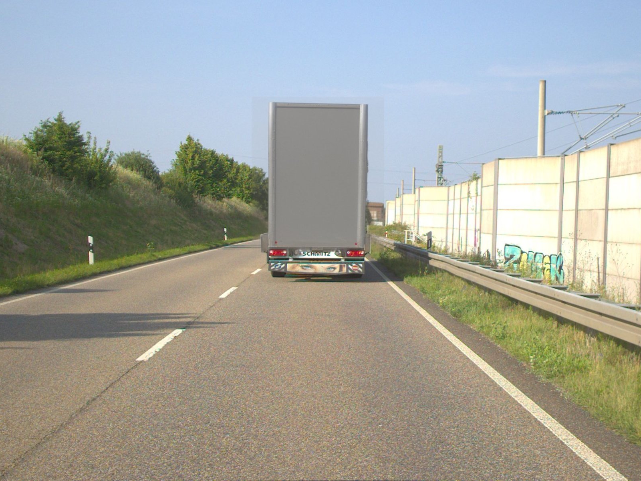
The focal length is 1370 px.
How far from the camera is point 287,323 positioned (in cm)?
2006

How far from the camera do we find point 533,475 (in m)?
8.35

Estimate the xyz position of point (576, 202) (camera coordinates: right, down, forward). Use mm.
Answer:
(9459, -1412, 50730)

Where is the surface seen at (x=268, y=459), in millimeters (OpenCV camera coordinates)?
(-329, 1386, 8748)

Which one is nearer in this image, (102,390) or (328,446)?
(328,446)

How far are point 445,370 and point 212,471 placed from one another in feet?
19.7

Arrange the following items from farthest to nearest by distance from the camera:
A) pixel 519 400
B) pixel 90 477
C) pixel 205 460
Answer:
pixel 519 400
pixel 205 460
pixel 90 477

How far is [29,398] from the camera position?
11.7 metres

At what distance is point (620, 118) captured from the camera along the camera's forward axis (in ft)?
193

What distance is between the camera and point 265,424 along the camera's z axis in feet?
33.8

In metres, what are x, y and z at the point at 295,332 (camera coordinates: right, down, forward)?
(-0.33, 1.24, 18.72)

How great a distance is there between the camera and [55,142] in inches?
2625

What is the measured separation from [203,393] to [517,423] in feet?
9.94

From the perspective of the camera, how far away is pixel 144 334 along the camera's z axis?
18.2 m

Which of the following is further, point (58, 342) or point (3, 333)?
point (3, 333)

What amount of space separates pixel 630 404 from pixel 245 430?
3.06m

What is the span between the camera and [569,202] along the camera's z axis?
51495 millimetres

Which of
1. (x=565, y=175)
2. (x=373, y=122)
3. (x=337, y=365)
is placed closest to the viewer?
(x=337, y=365)

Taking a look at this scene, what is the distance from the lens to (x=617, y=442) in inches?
376

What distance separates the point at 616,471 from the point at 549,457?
632 millimetres

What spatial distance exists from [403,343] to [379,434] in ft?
23.6

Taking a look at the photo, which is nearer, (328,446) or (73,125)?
(328,446)

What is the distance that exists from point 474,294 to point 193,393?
14.2 meters
